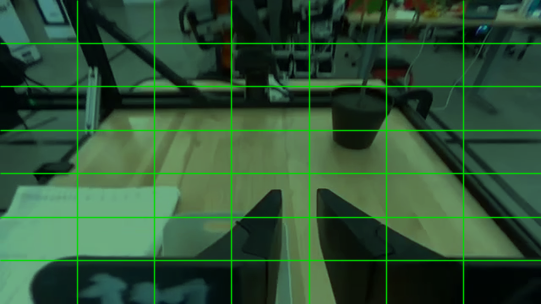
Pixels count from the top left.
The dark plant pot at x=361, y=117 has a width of 98 millimetres.
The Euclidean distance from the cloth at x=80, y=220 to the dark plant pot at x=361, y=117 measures 481 millimetres.
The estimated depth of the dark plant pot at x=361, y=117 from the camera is 496 millimetres.
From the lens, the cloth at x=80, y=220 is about 391 millimetres away.
